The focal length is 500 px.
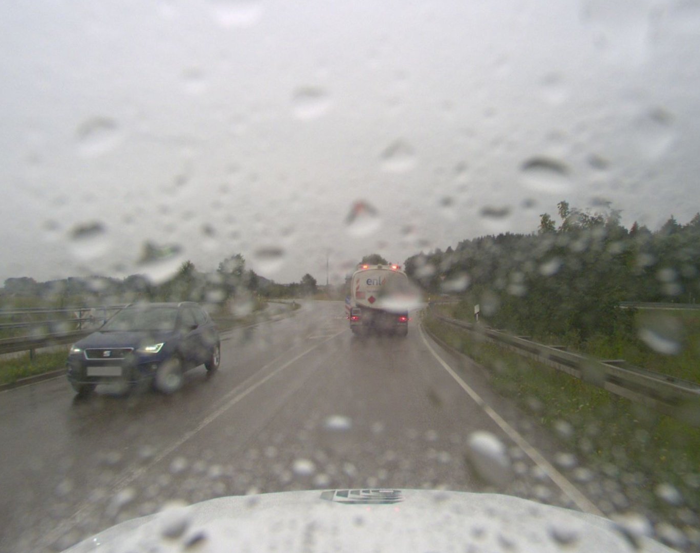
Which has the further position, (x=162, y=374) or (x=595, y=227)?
(x=595, y=227)

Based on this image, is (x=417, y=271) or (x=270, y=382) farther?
(x=417, y=271)

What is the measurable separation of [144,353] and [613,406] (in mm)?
7146

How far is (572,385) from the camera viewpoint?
25.5 feet

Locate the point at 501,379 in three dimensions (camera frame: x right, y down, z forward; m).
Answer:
(2.65, 1.78, 8.63)

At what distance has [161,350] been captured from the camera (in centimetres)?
876

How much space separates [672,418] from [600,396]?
8.77 feet

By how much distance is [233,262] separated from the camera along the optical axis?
5976 cm

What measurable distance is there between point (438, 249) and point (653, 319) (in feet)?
191

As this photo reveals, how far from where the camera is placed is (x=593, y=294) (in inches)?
668

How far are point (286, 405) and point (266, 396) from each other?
734mm

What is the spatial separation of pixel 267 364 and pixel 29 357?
18.1 feet

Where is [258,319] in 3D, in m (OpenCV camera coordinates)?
(-6.39, 3.00, 34.62)

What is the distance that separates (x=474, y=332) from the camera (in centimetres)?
1385

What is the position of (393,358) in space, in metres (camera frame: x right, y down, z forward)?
(1.79, 3.33, 20.30)

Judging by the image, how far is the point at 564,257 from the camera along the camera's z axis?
17.5 meters

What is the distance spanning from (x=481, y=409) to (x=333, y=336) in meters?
14.3

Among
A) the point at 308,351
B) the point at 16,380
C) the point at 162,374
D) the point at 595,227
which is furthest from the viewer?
the point at 595,227

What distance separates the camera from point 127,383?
8453 mm

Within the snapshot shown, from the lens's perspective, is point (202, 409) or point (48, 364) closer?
point (202, 409)

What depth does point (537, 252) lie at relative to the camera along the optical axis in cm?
1901

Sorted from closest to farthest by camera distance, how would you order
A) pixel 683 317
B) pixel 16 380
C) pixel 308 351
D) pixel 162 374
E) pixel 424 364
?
1. pixel 162 374
2. pixel 16 380
3. pixel 308 351
4. pixel 424 364
5. pixel 683 317

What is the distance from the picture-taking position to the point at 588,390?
7289 millimetres
